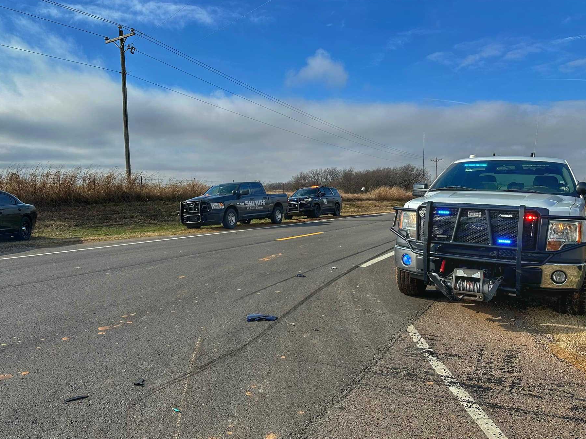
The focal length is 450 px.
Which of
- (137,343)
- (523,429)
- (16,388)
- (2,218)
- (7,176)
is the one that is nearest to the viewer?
(523,429)

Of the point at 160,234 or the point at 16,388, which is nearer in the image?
the point at 16,388

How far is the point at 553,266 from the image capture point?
4.69m

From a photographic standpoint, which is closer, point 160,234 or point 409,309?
point 409,309

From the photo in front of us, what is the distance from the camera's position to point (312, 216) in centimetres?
2611

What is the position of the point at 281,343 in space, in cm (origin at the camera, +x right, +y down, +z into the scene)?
(-12, 121, 439)

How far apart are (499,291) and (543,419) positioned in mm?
2086

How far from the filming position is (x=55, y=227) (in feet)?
60.4

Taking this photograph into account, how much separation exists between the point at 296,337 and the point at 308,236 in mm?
9773

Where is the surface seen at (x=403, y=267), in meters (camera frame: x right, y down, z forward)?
(1.40, 0.61, 5.64)

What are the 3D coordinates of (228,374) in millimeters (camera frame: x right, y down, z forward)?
(-524, 1270, 3662)

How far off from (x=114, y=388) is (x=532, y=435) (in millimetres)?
2919

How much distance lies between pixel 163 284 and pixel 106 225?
566 inches

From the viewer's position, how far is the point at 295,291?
21.4 feet

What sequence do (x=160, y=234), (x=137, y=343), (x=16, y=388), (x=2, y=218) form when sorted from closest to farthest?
1. (x=16, y=388)
2. (x=137, y=343)
3. (x=2, y=218)
4. (x=160, y=234)

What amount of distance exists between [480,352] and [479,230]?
1.44m

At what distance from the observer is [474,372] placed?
3724mm

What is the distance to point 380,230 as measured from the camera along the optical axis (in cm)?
1639

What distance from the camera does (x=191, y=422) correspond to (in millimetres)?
2932

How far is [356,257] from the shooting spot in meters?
9.76

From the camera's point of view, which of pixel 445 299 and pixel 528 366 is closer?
pixel 528 366

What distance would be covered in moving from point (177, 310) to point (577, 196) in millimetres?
5250

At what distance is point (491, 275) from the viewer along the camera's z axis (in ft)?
16.1
